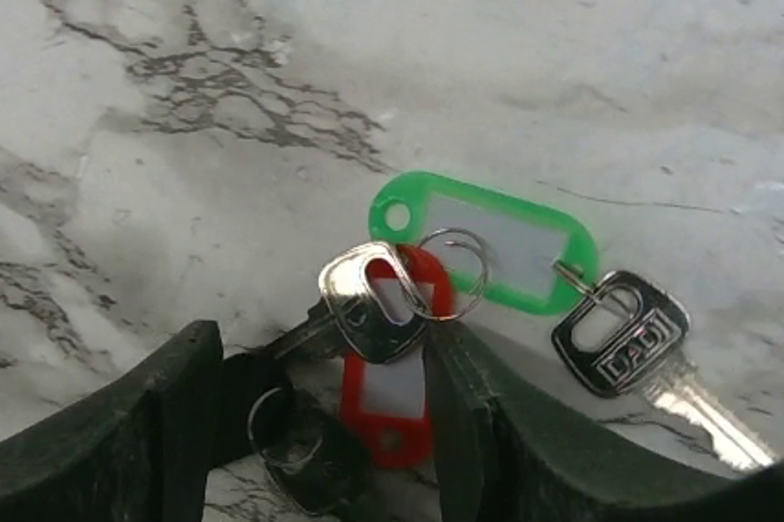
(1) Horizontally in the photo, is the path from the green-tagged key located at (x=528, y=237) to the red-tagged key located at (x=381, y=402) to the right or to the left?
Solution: left
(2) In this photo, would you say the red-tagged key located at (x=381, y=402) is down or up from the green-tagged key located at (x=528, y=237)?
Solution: down
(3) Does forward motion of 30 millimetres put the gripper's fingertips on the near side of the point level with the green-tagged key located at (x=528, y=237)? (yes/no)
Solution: no
